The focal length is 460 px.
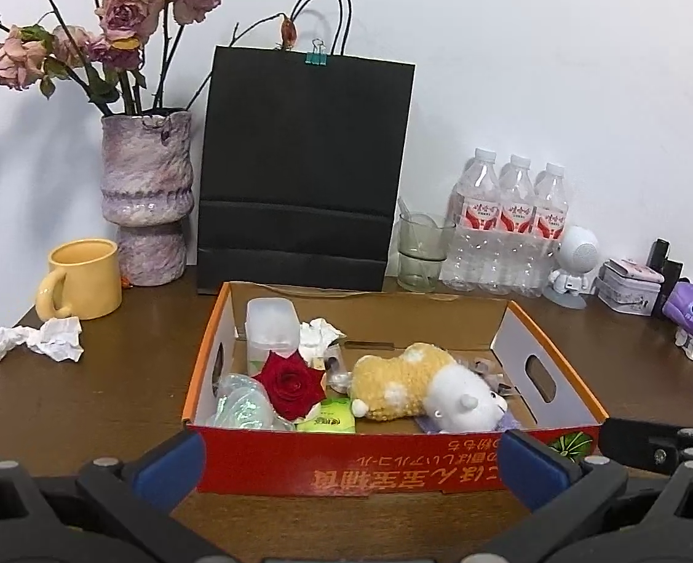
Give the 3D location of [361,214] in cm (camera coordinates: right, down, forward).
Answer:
(2.0, -8.8, 59.7)

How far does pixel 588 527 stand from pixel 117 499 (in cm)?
9.0

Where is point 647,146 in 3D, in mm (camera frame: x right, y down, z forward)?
(554, -264, 698)

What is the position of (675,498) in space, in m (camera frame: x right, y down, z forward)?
(0.064, 0.040, 0.064)

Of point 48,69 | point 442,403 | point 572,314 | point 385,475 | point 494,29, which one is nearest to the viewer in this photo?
point 385,475

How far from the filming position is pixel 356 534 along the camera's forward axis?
29.1 centimetres

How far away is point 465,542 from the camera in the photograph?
11.34 inches

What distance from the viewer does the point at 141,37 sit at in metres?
0.418

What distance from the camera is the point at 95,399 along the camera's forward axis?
38.3 cm

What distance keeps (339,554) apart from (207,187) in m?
0.455

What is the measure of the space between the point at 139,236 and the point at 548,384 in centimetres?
53.8

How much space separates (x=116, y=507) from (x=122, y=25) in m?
0.487

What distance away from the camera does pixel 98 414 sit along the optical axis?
0.367m

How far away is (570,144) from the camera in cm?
69.4

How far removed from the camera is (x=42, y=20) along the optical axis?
1.707 feet

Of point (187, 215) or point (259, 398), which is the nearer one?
point (259, 398)

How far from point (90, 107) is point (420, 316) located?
0.588 m

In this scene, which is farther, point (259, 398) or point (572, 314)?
point (572, 314)

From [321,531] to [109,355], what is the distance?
0.310 m

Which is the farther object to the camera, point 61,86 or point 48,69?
point 61,86

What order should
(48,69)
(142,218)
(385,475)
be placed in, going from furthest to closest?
(142,218), (48,69), (385,475)

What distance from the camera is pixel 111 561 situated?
0.052m

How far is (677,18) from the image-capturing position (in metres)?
0.591
